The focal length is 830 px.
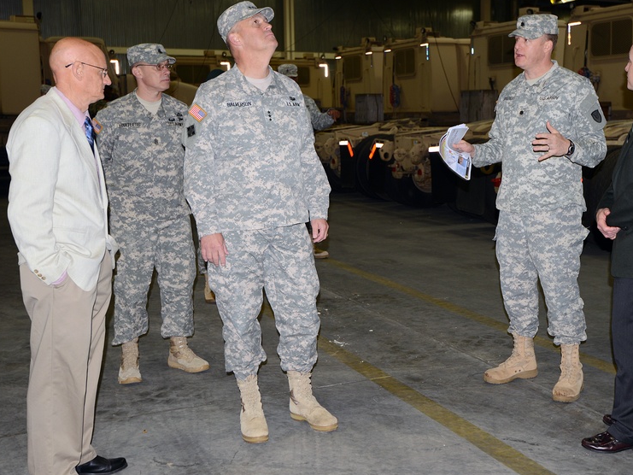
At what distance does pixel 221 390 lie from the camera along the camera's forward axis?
4.46m

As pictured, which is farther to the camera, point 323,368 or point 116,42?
point 116,42

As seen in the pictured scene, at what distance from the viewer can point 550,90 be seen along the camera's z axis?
160 inches

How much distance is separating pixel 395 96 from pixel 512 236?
37.9 ft

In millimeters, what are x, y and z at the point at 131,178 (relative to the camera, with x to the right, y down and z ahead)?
(-1009, -318, 4581)

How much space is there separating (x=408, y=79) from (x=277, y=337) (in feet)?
34.7

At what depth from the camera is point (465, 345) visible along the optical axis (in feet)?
17.1

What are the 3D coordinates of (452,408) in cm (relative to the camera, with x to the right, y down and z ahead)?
(67, 85, 409)

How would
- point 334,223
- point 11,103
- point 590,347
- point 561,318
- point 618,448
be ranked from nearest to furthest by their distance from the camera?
point 618,448, point 561,318, point 590,347, point 334,223, point 11,103

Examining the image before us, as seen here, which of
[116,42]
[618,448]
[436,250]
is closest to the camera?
[618,448]

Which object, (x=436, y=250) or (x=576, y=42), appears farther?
(x=576, y=42)

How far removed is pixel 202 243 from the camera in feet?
11.9

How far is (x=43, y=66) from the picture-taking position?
16.2m

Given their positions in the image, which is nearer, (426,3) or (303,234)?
(303,234)

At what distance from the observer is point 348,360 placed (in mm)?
4981

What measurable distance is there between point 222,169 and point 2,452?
1.56m

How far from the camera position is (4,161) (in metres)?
14.9

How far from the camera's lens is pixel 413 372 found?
15.4 feet

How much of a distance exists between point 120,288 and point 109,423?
84 centimetres

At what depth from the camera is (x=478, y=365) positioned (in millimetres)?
4801

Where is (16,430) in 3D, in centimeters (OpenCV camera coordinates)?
(-140, 90, 393)

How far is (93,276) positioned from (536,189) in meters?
2.19

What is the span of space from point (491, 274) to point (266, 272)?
4059 mm
